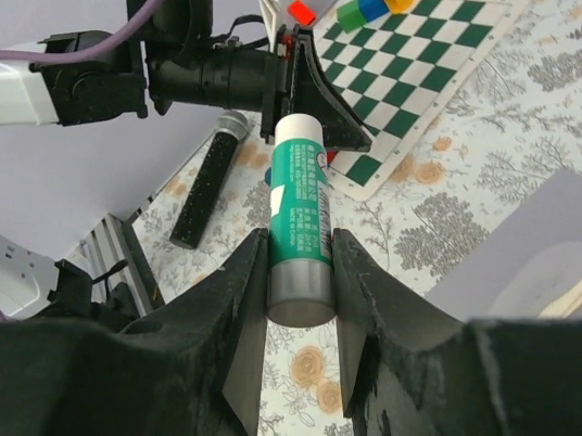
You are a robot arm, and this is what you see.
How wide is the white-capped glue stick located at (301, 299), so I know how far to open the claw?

About 18 mm

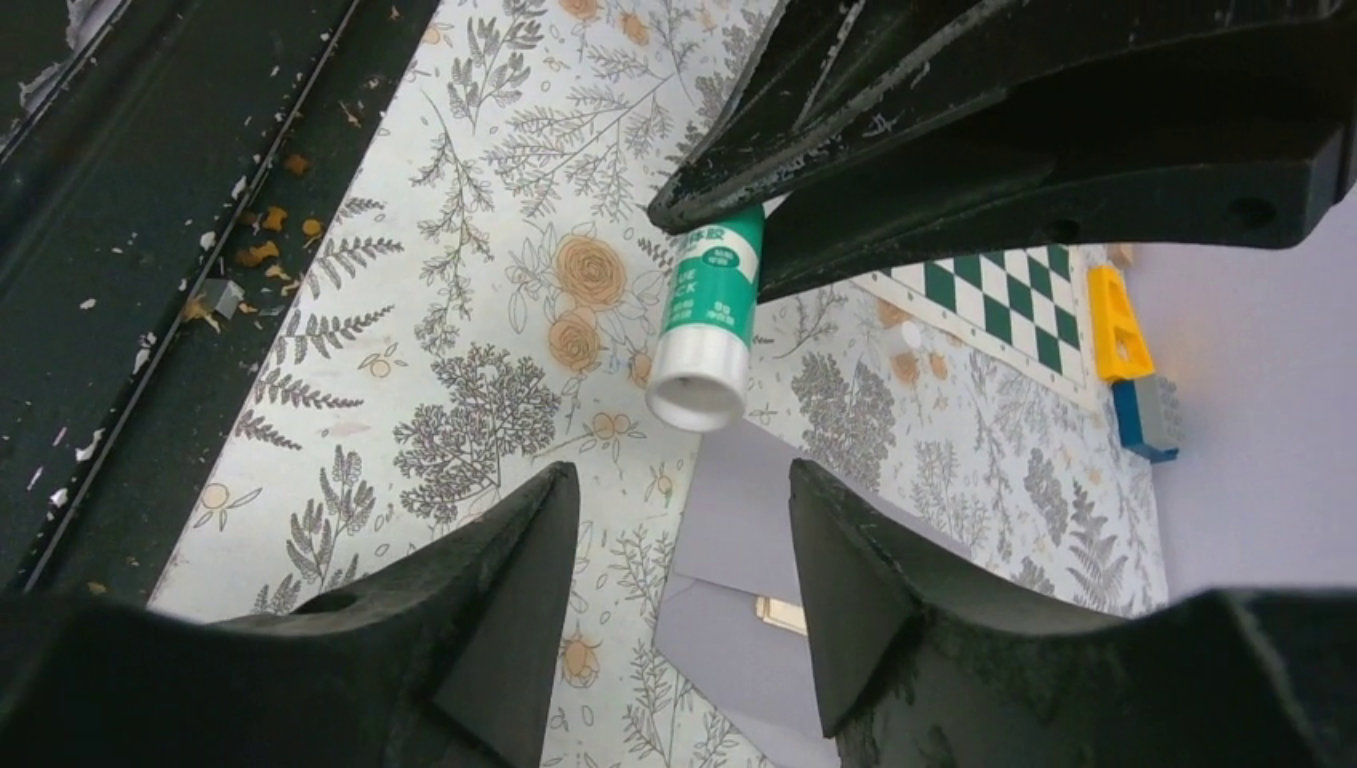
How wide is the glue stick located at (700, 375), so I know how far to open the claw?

About 17 mm

